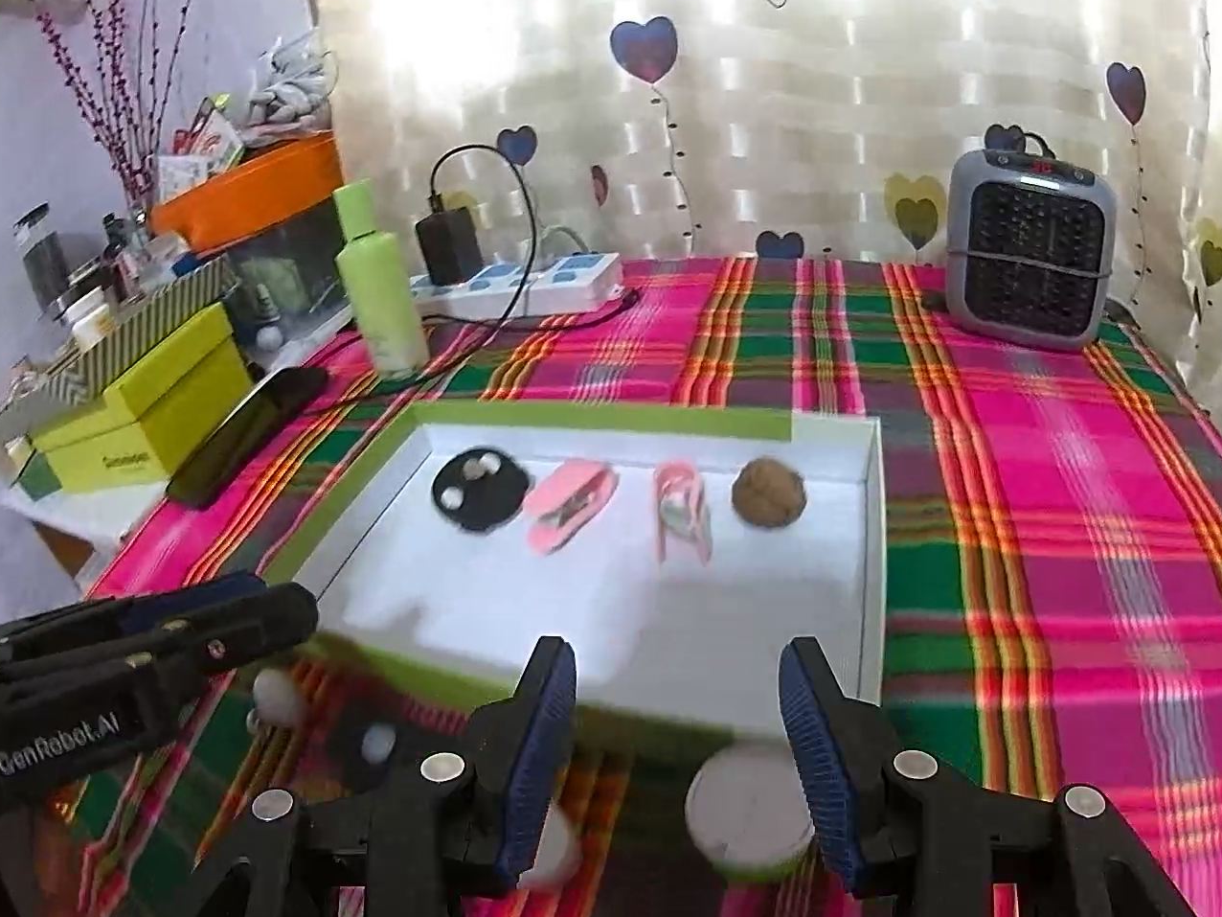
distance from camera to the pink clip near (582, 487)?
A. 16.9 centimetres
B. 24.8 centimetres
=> B. 24.8 centimetres
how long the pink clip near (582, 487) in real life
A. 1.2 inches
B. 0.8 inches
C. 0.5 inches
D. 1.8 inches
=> D. 1.8 inches
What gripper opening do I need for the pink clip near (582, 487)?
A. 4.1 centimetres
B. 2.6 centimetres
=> B. 2.6 centimetres
